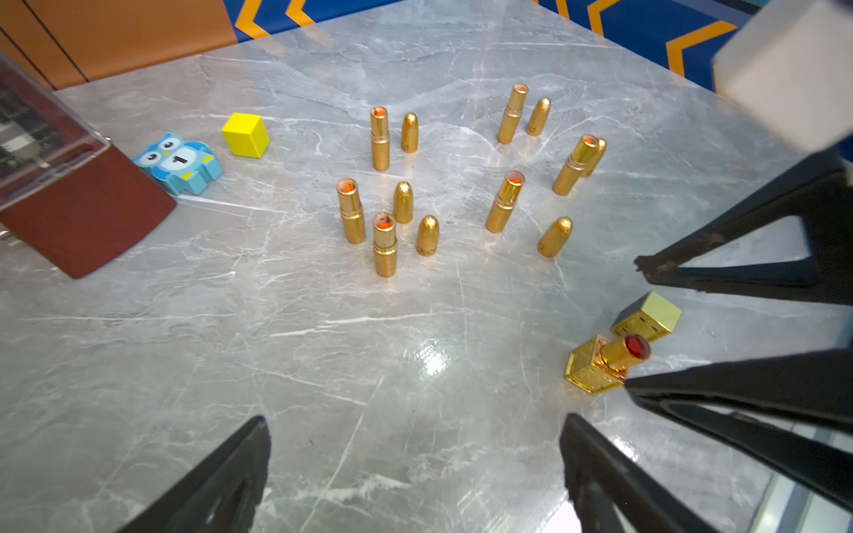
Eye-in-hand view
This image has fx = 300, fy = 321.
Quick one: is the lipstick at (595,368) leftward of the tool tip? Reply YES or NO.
NO.
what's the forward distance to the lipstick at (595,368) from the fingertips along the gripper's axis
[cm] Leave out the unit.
8
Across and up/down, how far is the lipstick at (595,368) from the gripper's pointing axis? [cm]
12 to the right, 6 down
